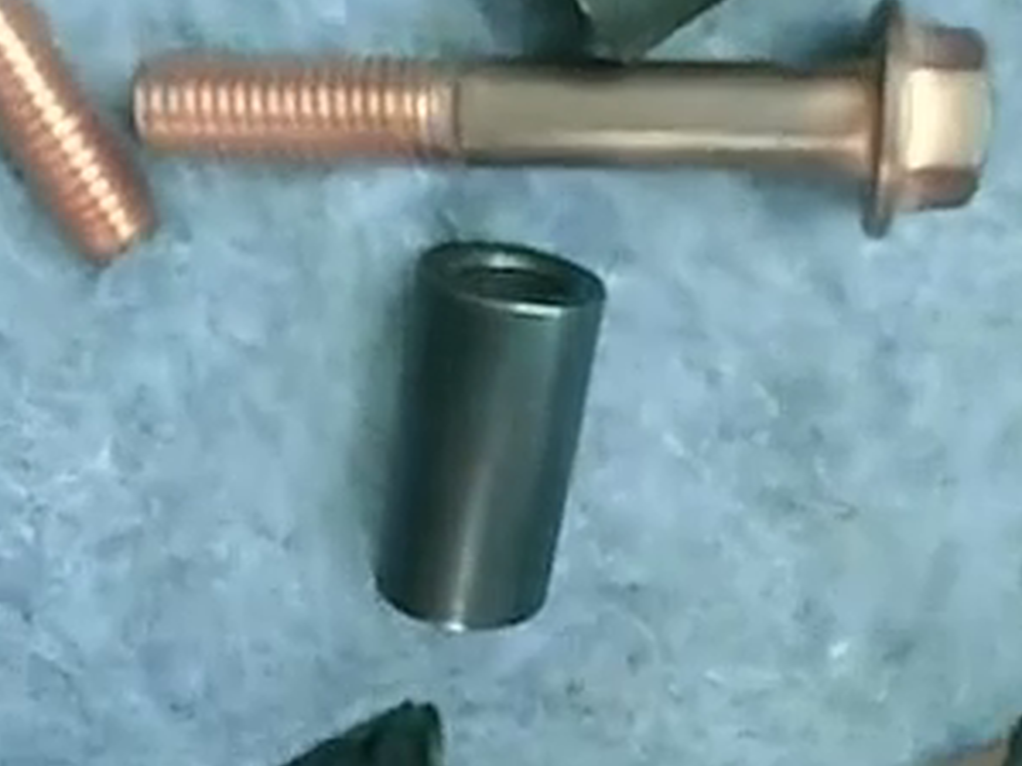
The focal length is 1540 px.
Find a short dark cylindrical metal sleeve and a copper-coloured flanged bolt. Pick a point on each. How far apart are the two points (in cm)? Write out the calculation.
Short dark cylindrical metal sleeve: at (504, 319), depth: about 13.6 cm
Copper-coloured flanged bolt: at (893, 121), depth: about 12.9 cm
Offset in the image plane: about 3.6 cm
Depth offset = 13.6 - 12.9 = 0.7 cm
Distance = sqrt(offset in the image plane^2 + depth offset^2) = sqrt(3.6^2 + 0.7^2) = 3.7 cm
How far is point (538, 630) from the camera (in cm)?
16.6
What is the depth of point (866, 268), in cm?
14.8
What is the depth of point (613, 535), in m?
0.161
